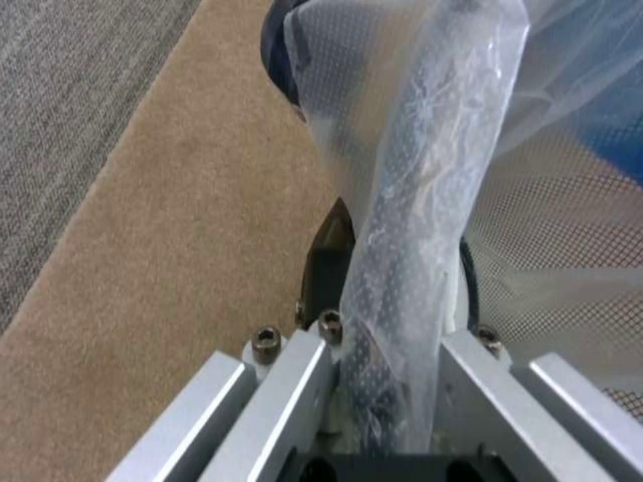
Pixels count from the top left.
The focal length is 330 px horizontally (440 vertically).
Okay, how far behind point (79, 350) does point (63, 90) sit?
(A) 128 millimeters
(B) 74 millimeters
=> (B) 74 millimeters
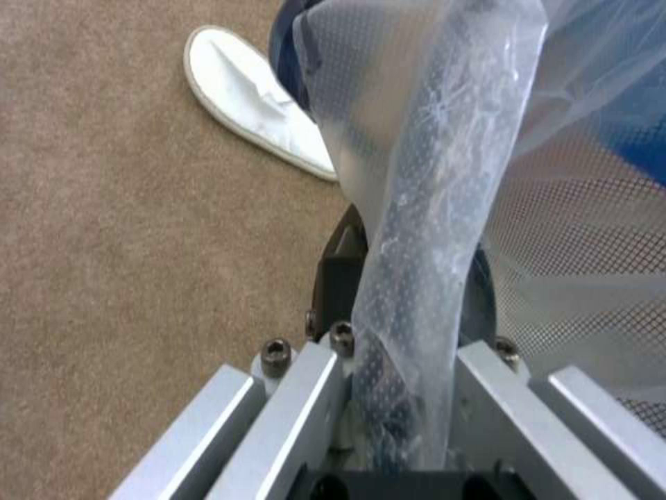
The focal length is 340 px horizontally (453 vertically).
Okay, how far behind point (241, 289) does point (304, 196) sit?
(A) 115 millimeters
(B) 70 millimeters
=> (B) 70 millimeters
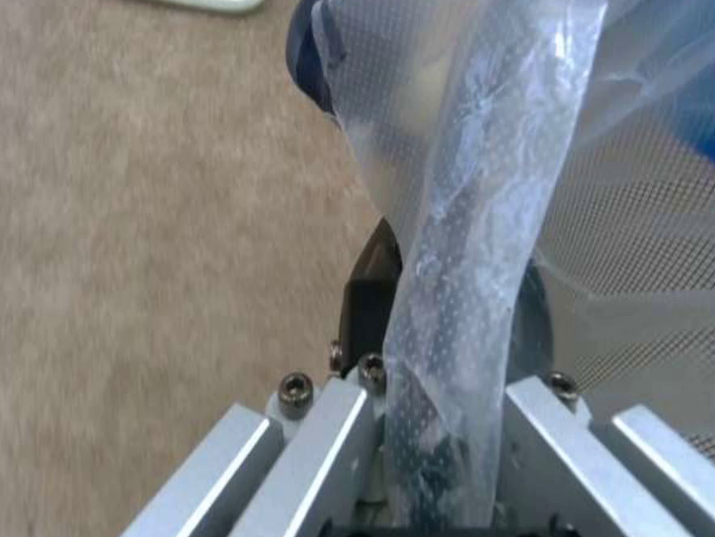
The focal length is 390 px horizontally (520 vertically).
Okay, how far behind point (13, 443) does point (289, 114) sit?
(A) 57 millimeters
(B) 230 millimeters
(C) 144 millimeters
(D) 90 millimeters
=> (C) 144 millimeters
